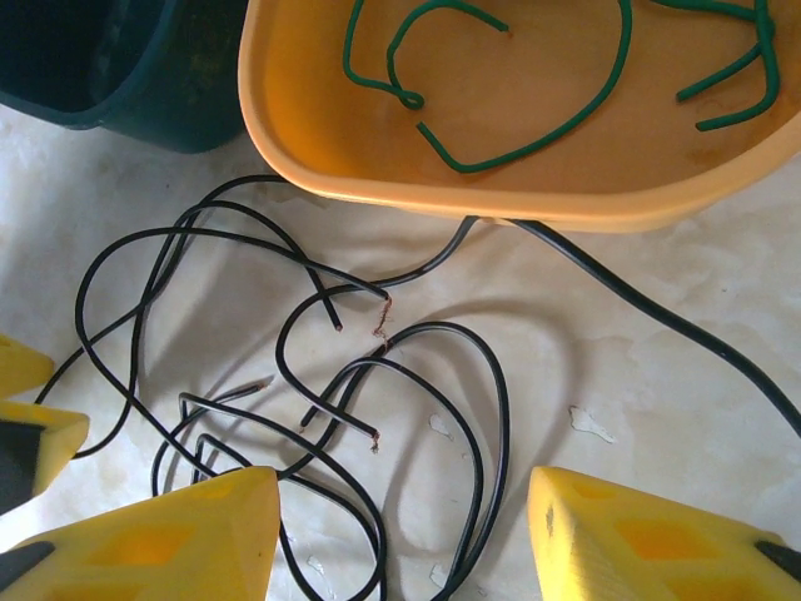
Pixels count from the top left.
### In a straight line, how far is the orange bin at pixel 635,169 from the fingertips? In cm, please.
roughly 12.9 centimetres

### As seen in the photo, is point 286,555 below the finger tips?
yes

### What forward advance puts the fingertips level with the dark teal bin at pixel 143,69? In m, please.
roughly 0.132 metres

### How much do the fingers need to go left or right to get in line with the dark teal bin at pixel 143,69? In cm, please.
9.5 centimetres left

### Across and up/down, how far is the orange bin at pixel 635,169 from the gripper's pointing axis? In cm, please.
7.7 centimetres right, 4.3 centimetres up

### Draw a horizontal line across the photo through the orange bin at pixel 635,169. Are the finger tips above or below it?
below

